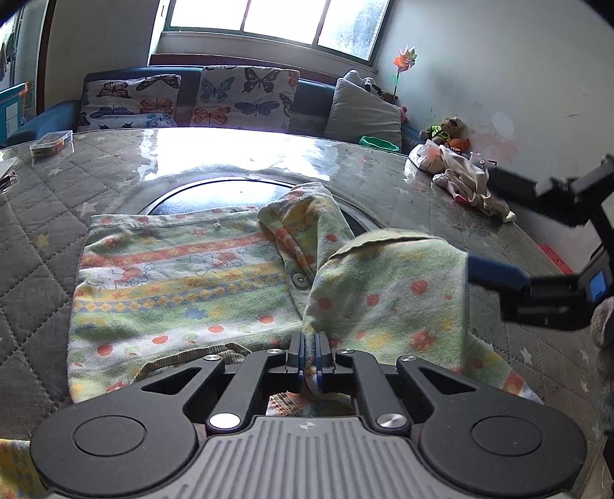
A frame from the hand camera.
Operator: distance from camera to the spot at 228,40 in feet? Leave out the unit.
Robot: 5.5
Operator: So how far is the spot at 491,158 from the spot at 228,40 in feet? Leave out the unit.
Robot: 7.1
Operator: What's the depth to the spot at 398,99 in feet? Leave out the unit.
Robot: 7.0
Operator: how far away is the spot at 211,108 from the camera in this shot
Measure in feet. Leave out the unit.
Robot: 4.6
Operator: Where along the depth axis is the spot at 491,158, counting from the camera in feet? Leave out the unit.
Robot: 4.9
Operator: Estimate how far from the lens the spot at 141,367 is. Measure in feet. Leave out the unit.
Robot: 0.4
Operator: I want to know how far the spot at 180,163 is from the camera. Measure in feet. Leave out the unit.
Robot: 1.0
